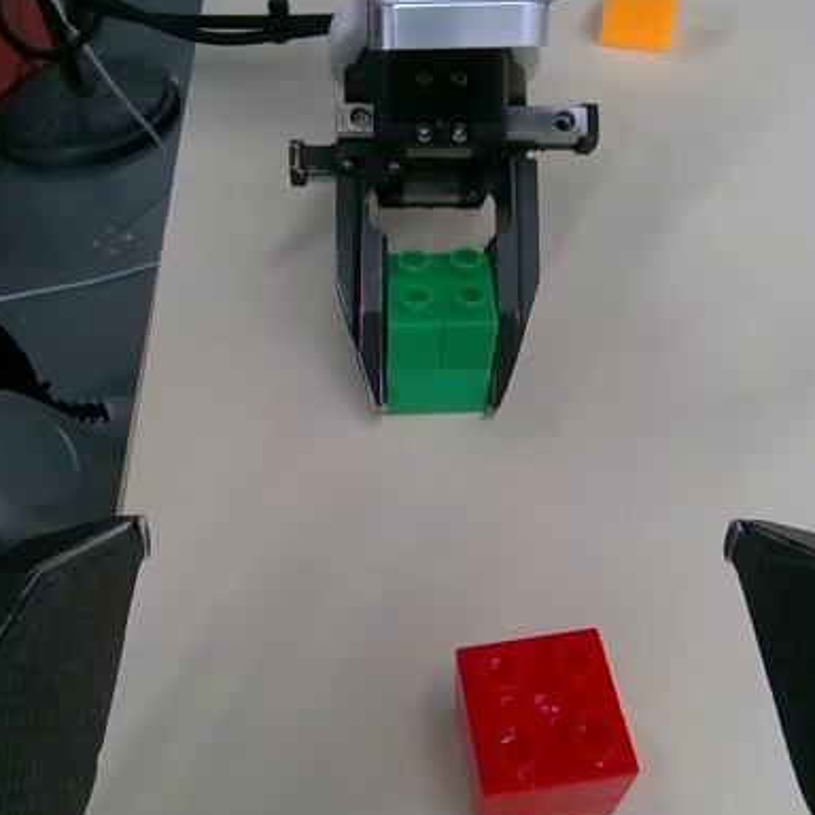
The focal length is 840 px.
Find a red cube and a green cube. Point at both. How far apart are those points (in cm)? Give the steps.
Red cube: at (548, 729), depth ≈ 15.6 cm
Green cube: at (438, 327), depth ≈ 22.1 cm
Difference in the image plane ≈ 8.8 cm
Depth difference = 22.1 - 15.6 = 6.5 cm
Total distance = sqrt(difference in the image plane^2 + depth difference^2) = sqrt(8.8^2 + 6.5^2) = 10.9 cm
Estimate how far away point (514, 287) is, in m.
0.231
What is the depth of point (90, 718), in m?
0.082
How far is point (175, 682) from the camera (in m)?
0.205
